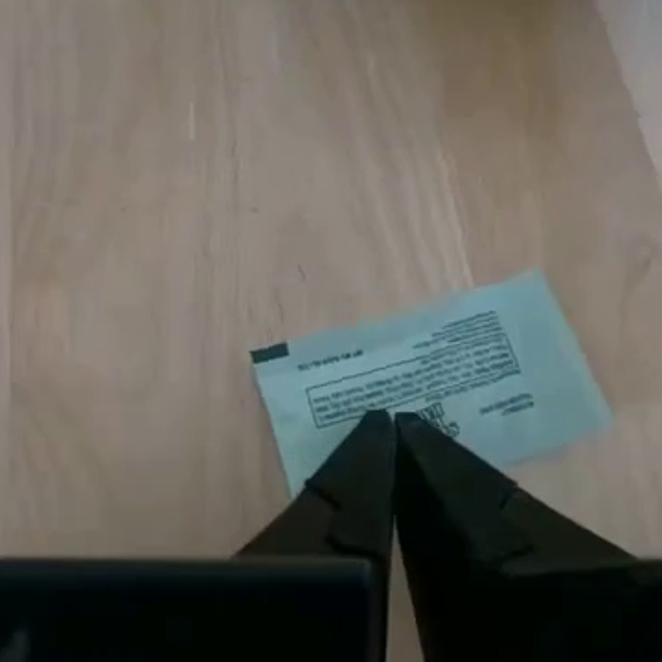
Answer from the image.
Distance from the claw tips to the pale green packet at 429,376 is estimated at 1.5 cm.
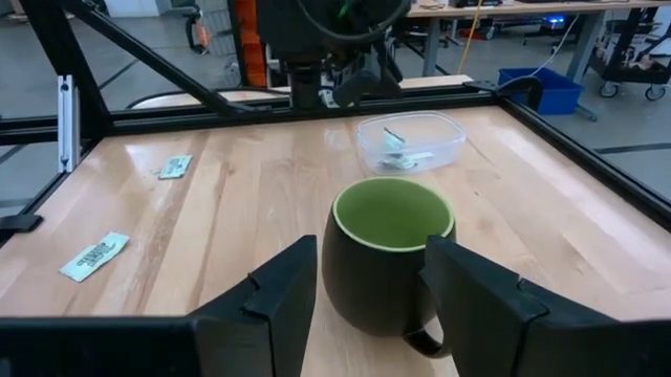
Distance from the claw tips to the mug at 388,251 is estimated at 10.2 cm.
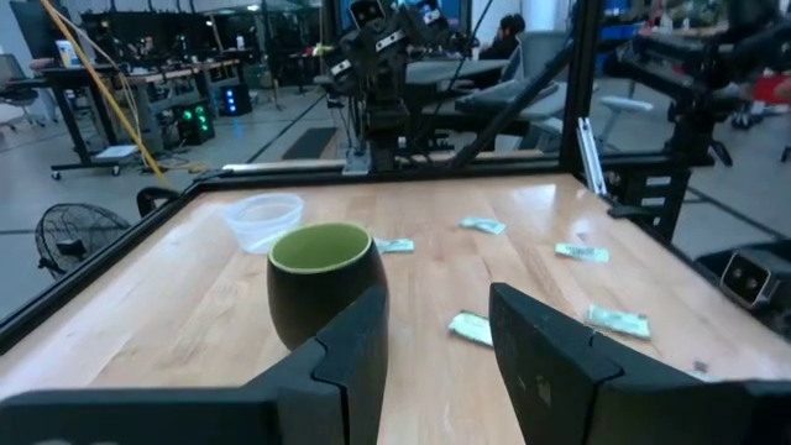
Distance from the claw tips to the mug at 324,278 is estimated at 20.1 cm.
